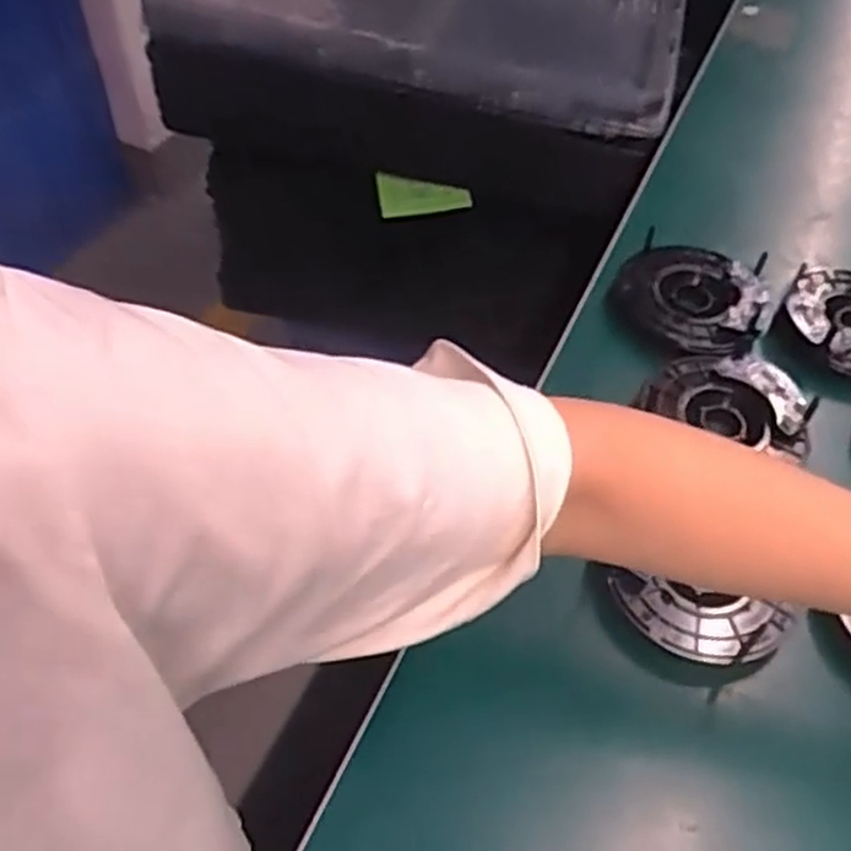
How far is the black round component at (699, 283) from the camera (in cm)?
56.2
